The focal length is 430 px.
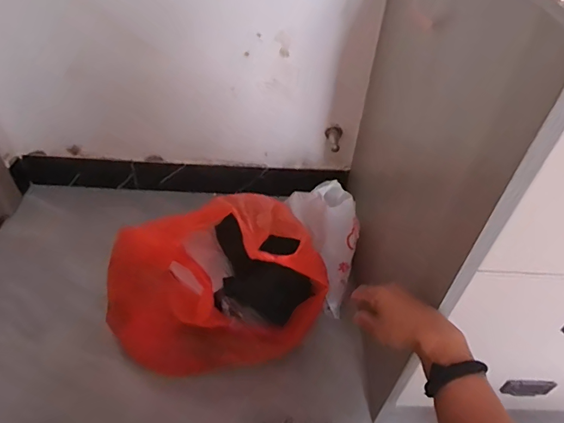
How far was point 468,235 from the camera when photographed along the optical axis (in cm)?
43.0

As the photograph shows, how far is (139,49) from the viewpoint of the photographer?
113.7cm

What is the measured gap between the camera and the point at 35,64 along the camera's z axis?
105.3 cm

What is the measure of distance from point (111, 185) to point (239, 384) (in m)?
0.652

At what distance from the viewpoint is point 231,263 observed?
842 millimetres

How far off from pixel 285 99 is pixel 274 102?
0.029 m

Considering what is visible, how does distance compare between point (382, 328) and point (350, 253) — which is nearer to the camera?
point (382, 328)

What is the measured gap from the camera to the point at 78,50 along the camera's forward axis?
109.3 centimetres

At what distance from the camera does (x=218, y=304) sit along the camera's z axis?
0.794 meters

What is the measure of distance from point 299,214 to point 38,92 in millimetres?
766

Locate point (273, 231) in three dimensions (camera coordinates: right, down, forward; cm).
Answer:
(-1.5, 3.4, 70.4)

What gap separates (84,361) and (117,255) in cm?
25.1

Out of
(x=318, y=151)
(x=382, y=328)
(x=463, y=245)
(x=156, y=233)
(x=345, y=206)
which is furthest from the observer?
(x=318, y=151)

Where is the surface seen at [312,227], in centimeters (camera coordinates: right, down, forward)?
(5.9, 3.2, 84.1)

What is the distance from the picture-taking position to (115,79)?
3.859 ft

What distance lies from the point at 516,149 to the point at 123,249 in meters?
0.639

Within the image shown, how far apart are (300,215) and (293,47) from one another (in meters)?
0.354

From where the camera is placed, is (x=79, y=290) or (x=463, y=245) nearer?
(x=463, y=245)

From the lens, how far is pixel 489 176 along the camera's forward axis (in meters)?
0.396

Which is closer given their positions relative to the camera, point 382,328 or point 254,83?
point 382,328

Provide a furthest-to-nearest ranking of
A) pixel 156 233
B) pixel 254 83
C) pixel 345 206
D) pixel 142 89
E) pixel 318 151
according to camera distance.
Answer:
1. pixel 142 89
2. pixel 318 151
3. pixel 254 83
4. pixel 345 206
5. pixel 156 233

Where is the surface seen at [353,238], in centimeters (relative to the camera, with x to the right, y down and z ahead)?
(14.3, 5.4, 86.0)

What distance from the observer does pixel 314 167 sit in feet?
3.671
